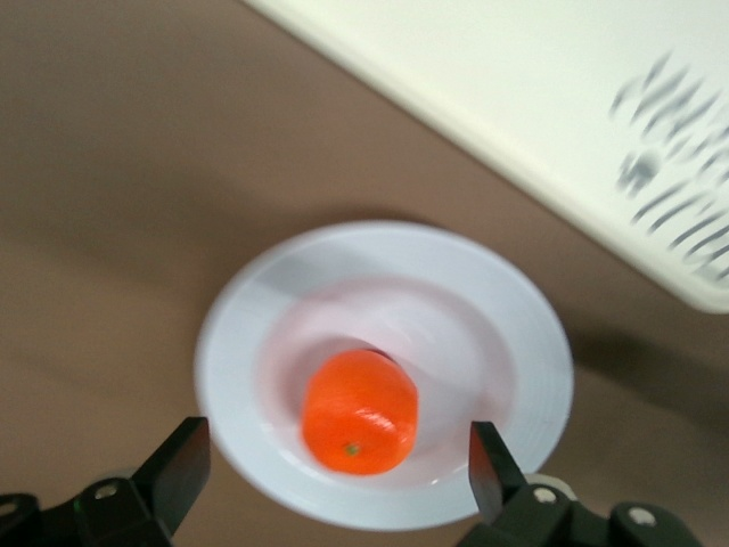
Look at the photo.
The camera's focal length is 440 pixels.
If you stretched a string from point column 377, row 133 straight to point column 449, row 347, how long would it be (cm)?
13.4 centimetres.
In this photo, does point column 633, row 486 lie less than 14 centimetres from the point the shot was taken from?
No.
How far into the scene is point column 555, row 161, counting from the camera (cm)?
23.1 centimetres.
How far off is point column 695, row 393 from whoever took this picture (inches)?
11.1 inches.
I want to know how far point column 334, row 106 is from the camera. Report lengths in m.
0.230 metres.
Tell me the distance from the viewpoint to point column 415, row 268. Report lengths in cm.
24.5 centimetres.
